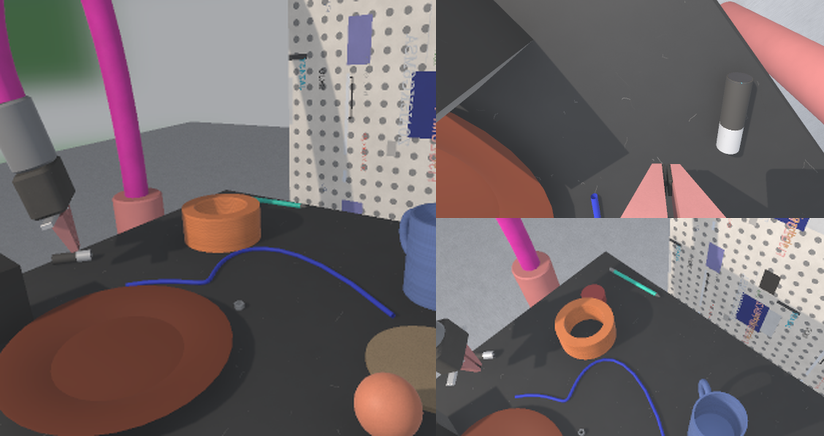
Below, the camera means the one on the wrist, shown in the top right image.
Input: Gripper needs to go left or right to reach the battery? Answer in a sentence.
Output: With respect to the fingers, the battery is located on the right.
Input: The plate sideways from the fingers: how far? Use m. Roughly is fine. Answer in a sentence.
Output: Measured sideways from the fingers, the position of the plate is 0.16 metres to the left.
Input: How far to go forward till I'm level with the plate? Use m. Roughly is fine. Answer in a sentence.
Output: The forward distance from the fingertips along the tool axis to the plate is 0.04 metres.
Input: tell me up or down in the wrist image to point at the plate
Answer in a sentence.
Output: In image space, the end effector points at the plate after moving down.
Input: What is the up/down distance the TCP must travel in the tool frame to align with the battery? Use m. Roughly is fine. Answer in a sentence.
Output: In the tool frame, the battery's up/down displacement from the approach line is 0.03 metres up.
